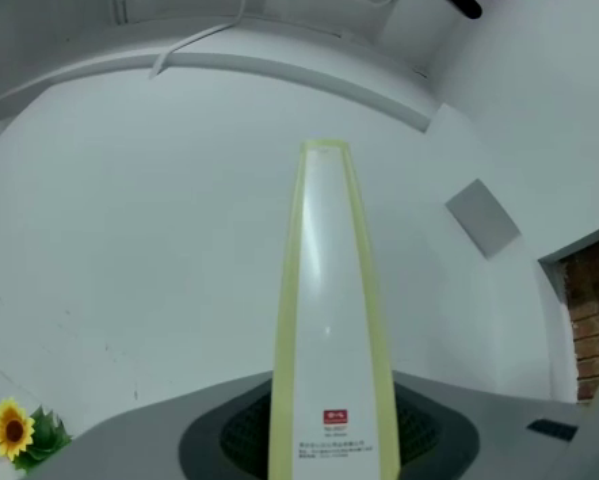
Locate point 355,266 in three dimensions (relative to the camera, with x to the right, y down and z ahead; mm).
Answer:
(26, 12, 93)

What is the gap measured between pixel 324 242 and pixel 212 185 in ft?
1.360

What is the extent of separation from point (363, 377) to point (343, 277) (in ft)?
0.145

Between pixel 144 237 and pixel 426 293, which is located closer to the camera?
pixel 144 237

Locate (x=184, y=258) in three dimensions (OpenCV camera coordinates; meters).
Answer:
(-0.210, 0.029, 0.353)

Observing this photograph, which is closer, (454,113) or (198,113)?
(198,113)

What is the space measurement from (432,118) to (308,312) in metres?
1.106

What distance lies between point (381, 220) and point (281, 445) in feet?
1.625

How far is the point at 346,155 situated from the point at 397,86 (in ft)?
3.848

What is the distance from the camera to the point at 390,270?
0.418 m

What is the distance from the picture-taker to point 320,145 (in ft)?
0.504

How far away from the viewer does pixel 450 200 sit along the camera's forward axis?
55.8cm

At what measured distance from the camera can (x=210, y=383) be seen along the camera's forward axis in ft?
0.861

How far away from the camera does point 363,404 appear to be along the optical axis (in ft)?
0.189

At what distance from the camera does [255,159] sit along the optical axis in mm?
500

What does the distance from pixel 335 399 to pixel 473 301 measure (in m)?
0.593

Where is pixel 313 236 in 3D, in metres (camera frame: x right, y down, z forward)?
(0.007, -0.002, 0.105)

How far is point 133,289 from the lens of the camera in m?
0.308

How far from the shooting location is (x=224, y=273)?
353 millimetres

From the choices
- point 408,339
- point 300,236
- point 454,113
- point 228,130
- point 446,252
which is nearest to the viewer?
point 300,236

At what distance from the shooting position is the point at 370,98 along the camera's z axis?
0.779 meters

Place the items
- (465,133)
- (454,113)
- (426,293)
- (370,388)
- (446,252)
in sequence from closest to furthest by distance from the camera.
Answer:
1. (370,388)
2. (426,293)
3. (446,252)
4. (465,133)
5. (454,113)

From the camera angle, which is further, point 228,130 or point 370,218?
point 228,130
